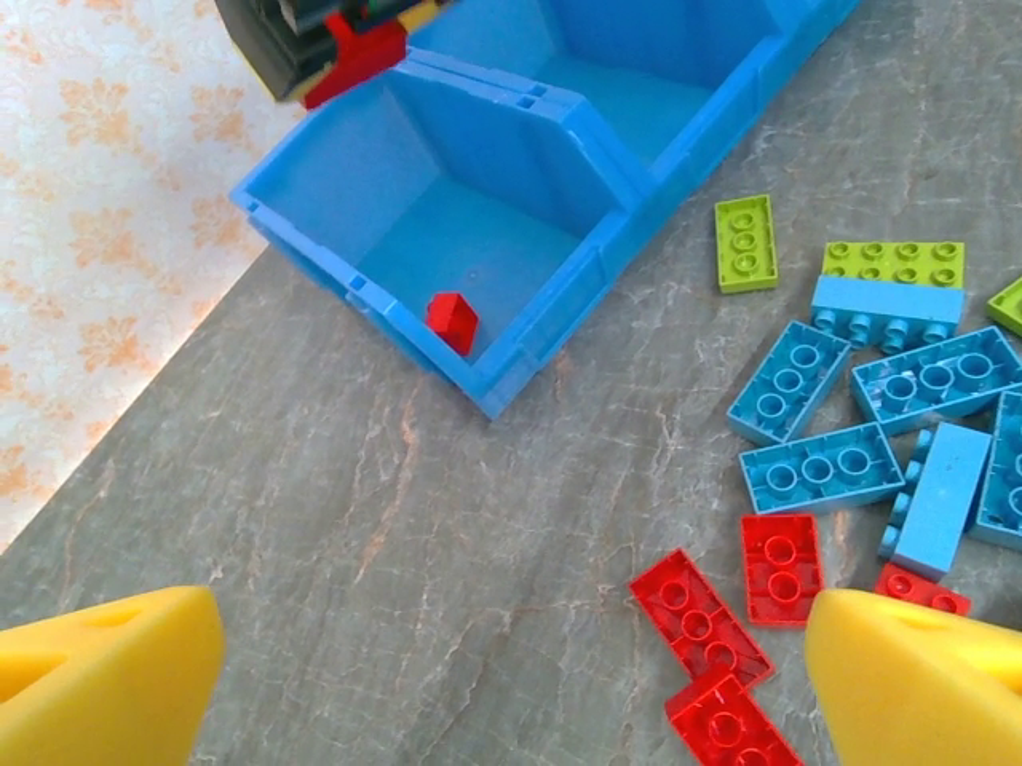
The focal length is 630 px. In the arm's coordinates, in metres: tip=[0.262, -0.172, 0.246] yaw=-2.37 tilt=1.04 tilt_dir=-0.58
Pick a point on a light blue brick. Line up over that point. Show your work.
Light blue brick: at (920, 541)
Spot straight below the gripper: (687, 707)
Offset right in the picture: about 0.101 m
Offset up in the picture: about 0.058 m
Picture right, in the arm's axes = (cos(yaw), sin(yaw)) = (cos(-2.37), sin(-2.37)) = (-0.717, -0.697)
Picture up, in the arm's axes = (-sin(yaw), cos(yaw)) = (0.697, -0.717)
Move = offset right * picture right + offset up * picture up = 0.101 * (-0.717, -0.697) + 0.058 * (0.697, -0.717) = (-0.032, -0.112) m
New position = tip + move = (0.262, -0.172) + (-0.032, -0.112) = (0.230, -0.284) m
Distance to move = sqrt((-0.032)^2 + (-0.112)^2) = 0.116 m
Lined up to begin with (within 0.02 m)? 0.116 >= 0.02, so no
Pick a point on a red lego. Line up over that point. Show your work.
Red lego: at (682, 605)
Spot straight below the gripper: (687, 707)
Offset right in the picture: about 0.002 m
Offset up in the picture: about 0.043 m
Picture right, in the arm's axes = (cos(yaw), sin(yaw)) = (cos(-2.37), sin(-2.37)) = (-0.717, -0.697)
Picture up, in the arm's axes = (-sin(yaw), cos(yaw)) = (0.697, -0.717)
Move = offset right * picture right + offset up * picture up = 0.002 * (-0.717, -0.697) + 0.043 * (0.697, -0.717) = (0.029, -0.032) m
New position = tip + move = (0.262, -0.172) + (0.029, -0.032) = (0.291, -0.204) m
Distance to move = sqrt(0.029^2 + (-0.032)^2) = 0.043 m
Lined up to begin with (within 0.02 m)? 0.043 >= 0.02, so no
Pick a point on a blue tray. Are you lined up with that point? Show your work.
Blue tray: at (502, 171)
Spot straight below the gripper: (687, 707)
Offset right in the picture: about -0.075 m
Offset up in the picture: about 0.339 m
Picture right, in the arm's axes = (cos(yaw), sin(yaw)) = (cos(-2.37), sin(-2.37)) = (-0.717, -0.697)
Picture up, in the arm's axes = (-sin(yaw), cos(yaw)) = (0.697, -0.717)
Move = offset right * picture right + offset up * picture up = -0.075 * (-0.717, -0.697) + 0.339 * (0.697, -0.717) = (0.290, -0.191) m
New position = tip + move = (0.262, -0.172) + (0.290, -0.191) = (0.552, -0.363) m
Distance to move = sqrt(0.290^2 + (-0.191)^2) = 0.347 m
Lined up (within 0.02 m)? 0.347 >= 0.02, so no
